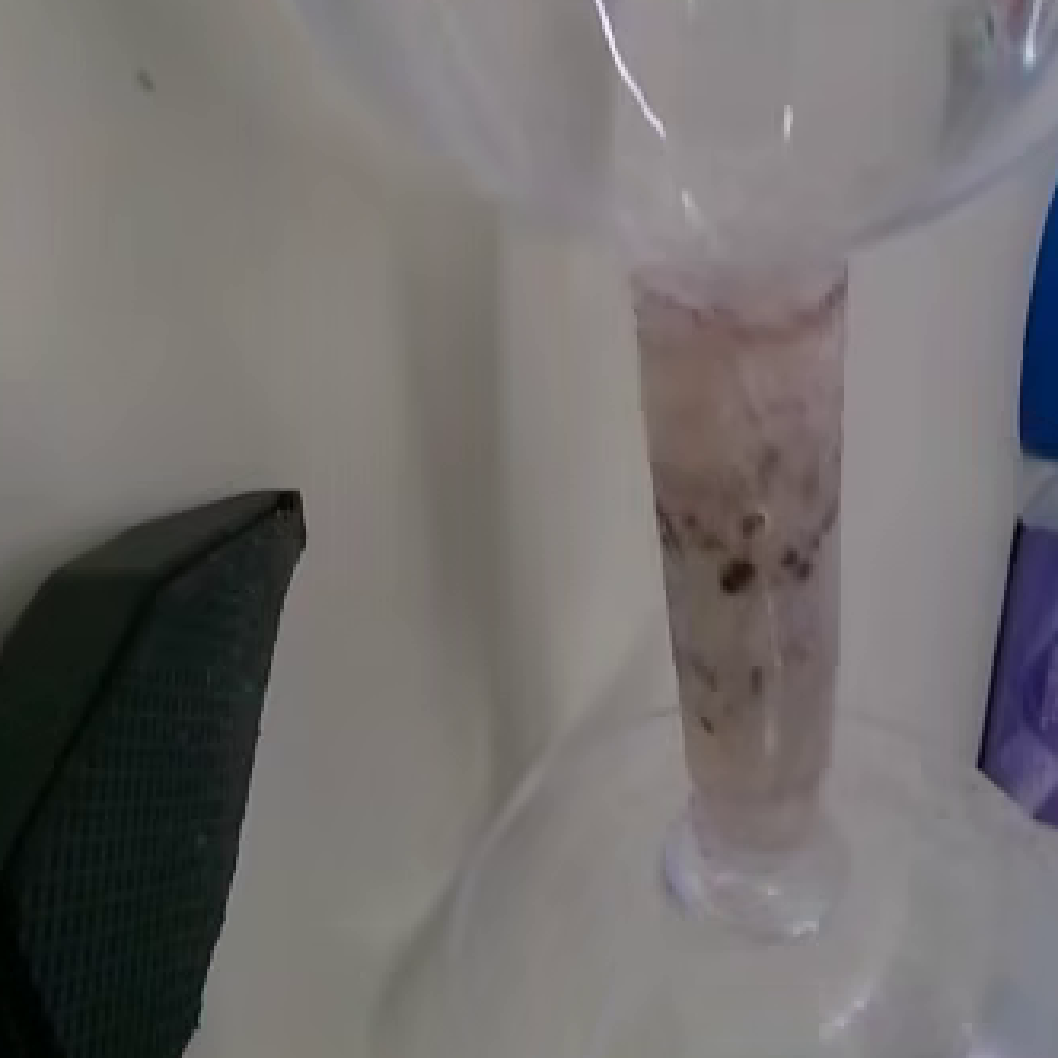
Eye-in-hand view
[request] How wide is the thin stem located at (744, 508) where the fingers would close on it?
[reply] 0.014 m
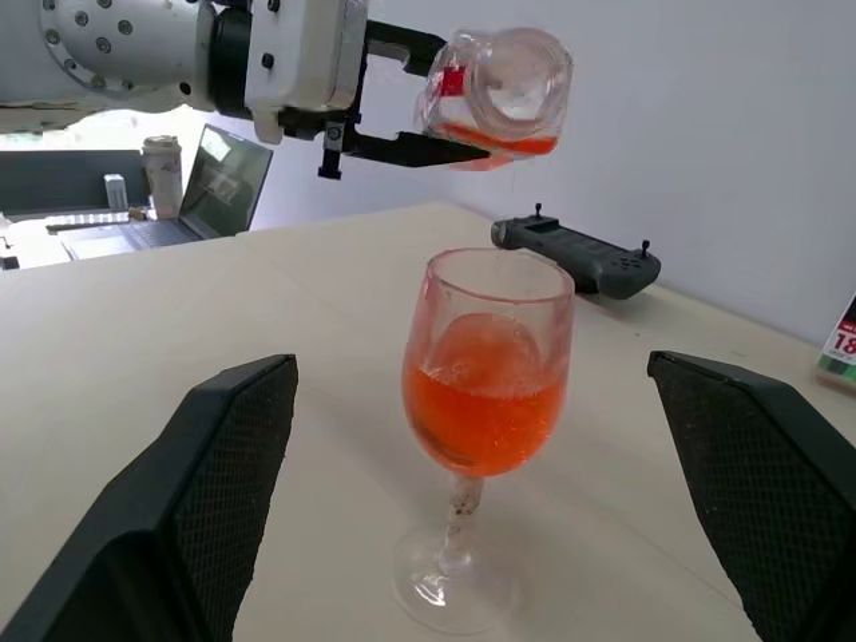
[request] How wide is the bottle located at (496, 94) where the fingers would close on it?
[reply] 0.066 m
